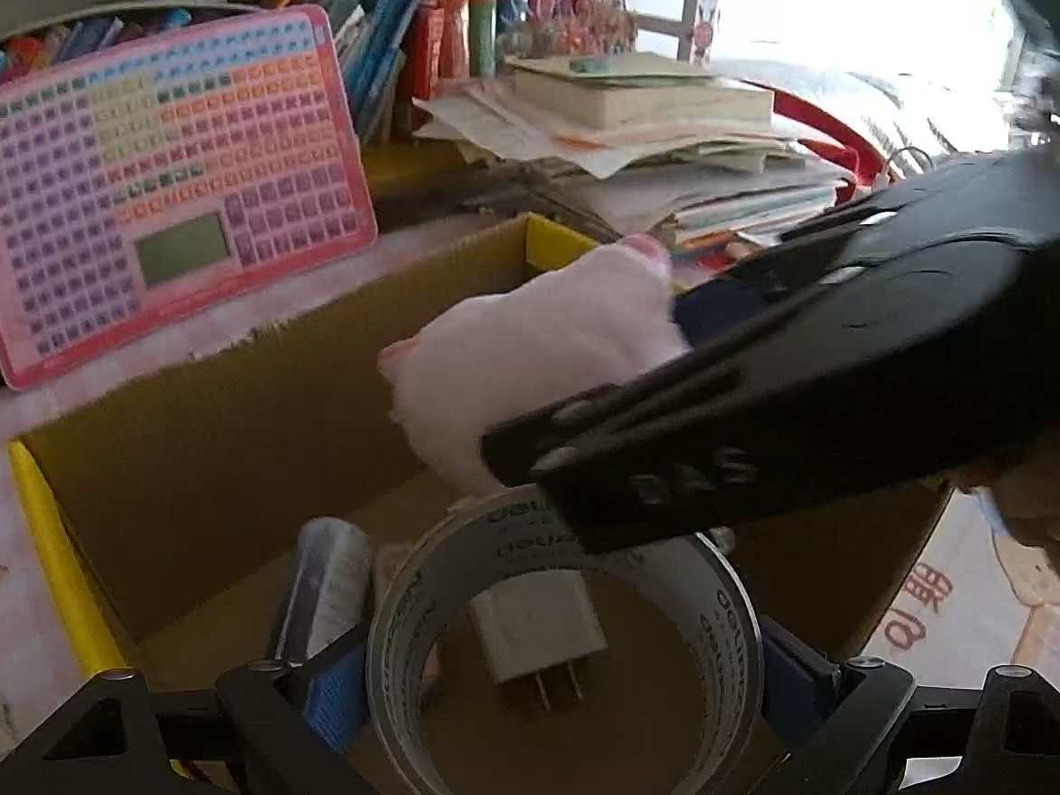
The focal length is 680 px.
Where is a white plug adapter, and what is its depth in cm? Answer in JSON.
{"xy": [533, 629], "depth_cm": 23.8}
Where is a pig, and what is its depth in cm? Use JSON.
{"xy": [548, 376], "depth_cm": 17.1}
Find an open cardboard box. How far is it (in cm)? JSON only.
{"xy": [201, 457], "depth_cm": 22.8}
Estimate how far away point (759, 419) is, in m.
0.09
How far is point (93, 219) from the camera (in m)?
0.36
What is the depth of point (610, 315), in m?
0.17
